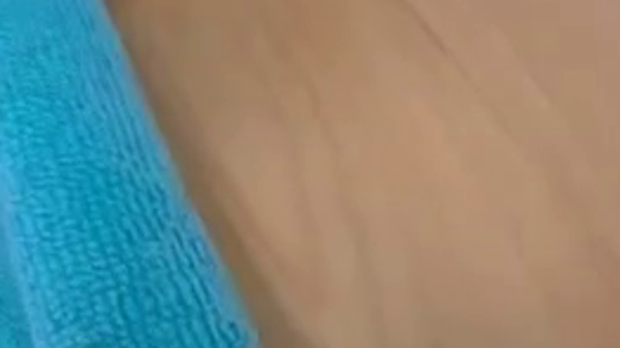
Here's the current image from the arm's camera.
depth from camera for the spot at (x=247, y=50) 14.1cm
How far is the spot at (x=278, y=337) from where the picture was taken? 12.5cm
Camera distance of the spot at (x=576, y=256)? 11.4cm
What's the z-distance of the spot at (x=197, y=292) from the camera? 12.6cm
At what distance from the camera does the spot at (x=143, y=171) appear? 13.5cm
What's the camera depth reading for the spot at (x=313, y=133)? 13.2cm
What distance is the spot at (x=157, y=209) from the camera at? 13.2cm
